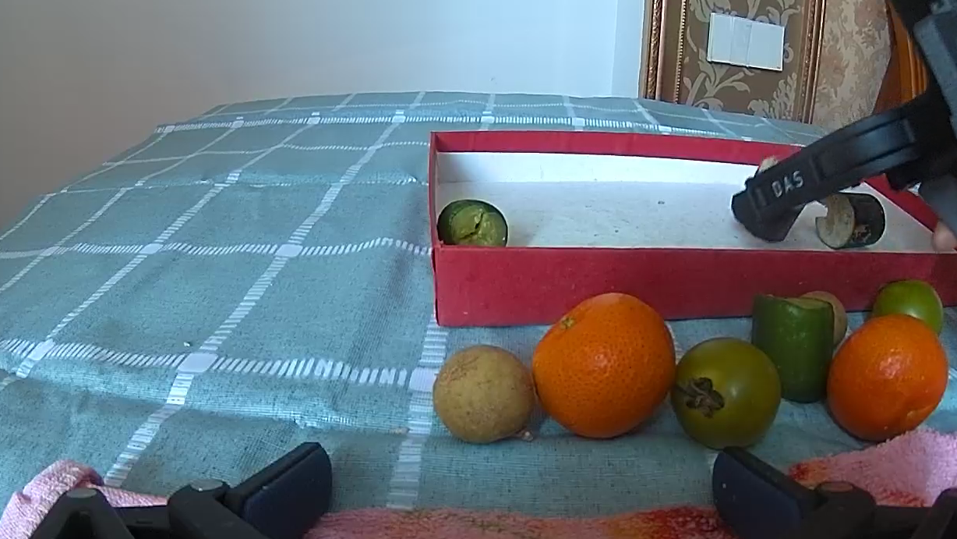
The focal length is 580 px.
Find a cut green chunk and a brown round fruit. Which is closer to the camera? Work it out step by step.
Cut green chunk: at (791, 346), depth ≈ 18.4 cm
Brown round fruit: at (485, 393), depth ≈ 15.8 cm
Comparison: 15.8 < 18.4
Closer to the camera: brown round fruit
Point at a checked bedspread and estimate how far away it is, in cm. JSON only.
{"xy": [150, 302], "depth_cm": 22.9}
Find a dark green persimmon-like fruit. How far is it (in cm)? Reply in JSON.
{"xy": [727, 393], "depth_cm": 15.6}
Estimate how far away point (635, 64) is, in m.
0.902
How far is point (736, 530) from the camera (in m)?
0.117
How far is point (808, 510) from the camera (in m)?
0.091
